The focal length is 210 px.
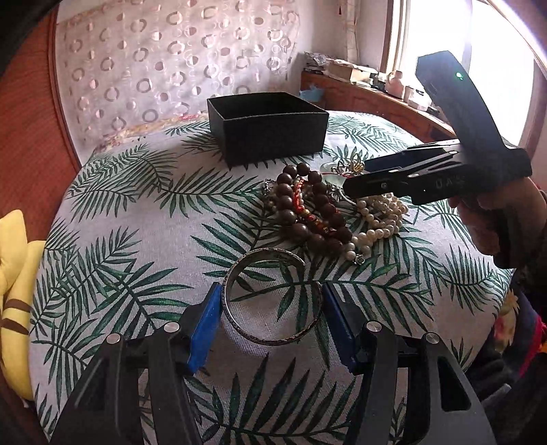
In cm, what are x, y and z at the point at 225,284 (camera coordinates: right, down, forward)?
(-3.0, 3.3, 12.9)

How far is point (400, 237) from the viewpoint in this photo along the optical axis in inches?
6.71

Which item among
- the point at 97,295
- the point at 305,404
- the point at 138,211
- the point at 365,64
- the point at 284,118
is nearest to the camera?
the point at 305,404

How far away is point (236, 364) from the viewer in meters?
0.10

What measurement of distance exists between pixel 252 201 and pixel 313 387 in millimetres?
157

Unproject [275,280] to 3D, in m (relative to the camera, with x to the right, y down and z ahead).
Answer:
(0.002, 0.032, 0.140)

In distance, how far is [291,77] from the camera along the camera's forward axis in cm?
179.0

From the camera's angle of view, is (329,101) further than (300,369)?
Yes

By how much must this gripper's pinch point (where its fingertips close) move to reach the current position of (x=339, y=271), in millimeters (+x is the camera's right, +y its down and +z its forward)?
(49, -7, 16)

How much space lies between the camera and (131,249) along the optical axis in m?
0.15

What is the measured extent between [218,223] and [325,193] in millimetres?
99

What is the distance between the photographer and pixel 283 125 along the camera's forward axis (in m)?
0.21

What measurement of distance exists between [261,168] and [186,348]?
0.20 m

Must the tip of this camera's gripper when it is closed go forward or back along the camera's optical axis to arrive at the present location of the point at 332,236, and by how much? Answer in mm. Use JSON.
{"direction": "forward", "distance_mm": 26}

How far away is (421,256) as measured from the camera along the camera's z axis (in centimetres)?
15.6

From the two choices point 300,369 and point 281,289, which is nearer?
point 300,369

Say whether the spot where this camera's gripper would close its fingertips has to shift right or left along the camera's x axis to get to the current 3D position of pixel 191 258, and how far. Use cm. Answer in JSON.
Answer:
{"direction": "left", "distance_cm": 6.0}

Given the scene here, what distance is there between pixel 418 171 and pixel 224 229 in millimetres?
152

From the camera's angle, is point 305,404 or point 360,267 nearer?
point 305,404

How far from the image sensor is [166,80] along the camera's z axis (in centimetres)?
135.6

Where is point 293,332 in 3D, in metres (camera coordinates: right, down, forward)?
(0.012, 0.060, 0.117)

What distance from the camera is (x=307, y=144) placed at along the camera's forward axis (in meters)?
0.24

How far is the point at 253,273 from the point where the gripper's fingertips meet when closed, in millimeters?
19

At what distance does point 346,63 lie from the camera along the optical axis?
1.28 metres

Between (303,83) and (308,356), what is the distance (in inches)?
96.35

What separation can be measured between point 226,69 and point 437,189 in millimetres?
2161

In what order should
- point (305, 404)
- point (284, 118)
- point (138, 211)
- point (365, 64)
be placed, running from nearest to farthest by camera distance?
1. point (305, 404)
2. point (138, 211)
3. point (284, 118)
4. point (365, 64)
